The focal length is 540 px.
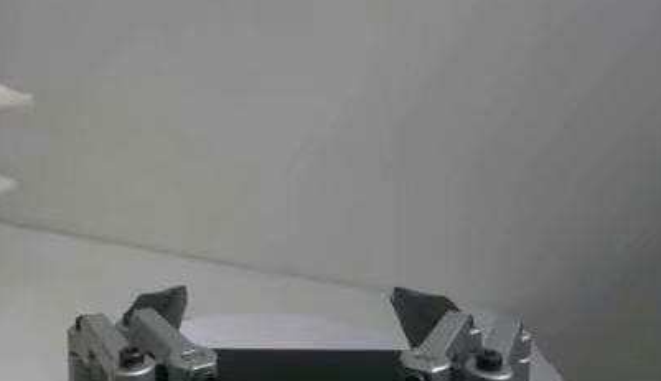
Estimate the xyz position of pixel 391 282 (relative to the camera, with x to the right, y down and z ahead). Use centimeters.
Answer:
(6.7, 10.4, 63.1)

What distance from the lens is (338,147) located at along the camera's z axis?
60.0 cm

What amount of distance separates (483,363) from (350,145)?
45.0 centimetres

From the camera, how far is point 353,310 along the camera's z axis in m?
0.568

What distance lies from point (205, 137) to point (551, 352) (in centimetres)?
46.2

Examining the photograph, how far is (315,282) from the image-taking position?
2.038ft

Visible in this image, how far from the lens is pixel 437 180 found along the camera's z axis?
606mm

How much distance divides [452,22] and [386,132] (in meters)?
0.132

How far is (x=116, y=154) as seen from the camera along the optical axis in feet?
1.976

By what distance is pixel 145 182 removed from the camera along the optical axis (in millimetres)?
608

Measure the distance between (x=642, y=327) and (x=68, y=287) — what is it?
0.612 m

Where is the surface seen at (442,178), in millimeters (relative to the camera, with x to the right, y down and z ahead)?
(120, -13, 605)

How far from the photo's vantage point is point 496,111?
1.931 ft

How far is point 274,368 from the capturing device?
0.536ft

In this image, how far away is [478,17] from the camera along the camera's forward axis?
1.862 feet

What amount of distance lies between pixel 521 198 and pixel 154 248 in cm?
41.7

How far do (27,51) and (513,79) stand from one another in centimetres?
54.5

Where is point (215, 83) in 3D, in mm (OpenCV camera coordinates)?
(-131, -121, 595)
